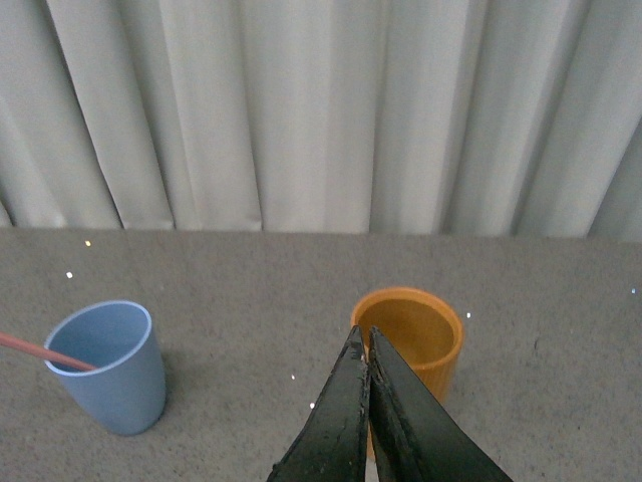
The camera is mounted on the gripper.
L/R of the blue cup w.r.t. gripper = left
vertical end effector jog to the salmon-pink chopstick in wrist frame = 15 cm down
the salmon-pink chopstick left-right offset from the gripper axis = 19 cm left
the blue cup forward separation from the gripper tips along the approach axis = 18 cm
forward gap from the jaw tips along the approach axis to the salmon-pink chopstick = 13 cm
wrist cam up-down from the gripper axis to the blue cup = 16 cm down
